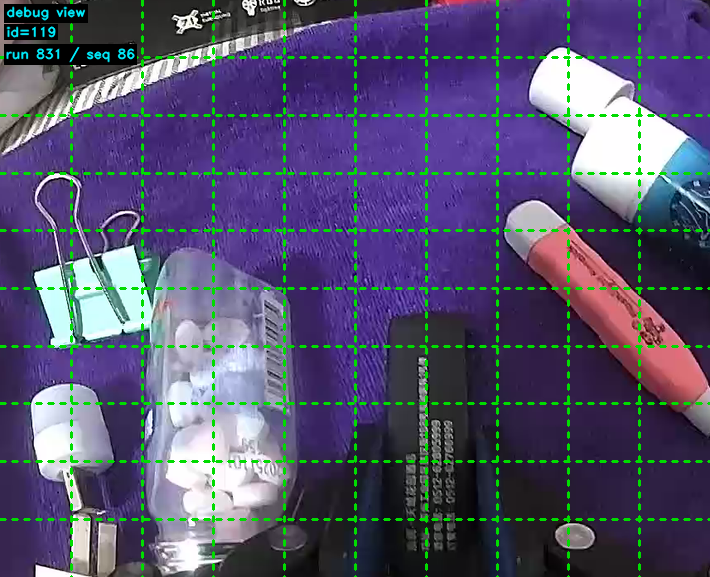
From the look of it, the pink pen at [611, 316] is 5.0 in from the camera.
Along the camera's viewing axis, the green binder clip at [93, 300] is 5.8 in out.
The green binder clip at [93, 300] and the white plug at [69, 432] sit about 1.8 in from each other.
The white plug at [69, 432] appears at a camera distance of 4.6 in.
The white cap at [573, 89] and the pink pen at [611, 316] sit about 3.5 in from each other.
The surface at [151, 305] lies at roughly 5.9 in from the camera.
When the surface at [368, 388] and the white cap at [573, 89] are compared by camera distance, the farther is the white cap at [573, 89].
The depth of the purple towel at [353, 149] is 7.2 in.
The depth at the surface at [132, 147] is 6.9 in.
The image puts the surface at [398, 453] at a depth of 4.5 in.
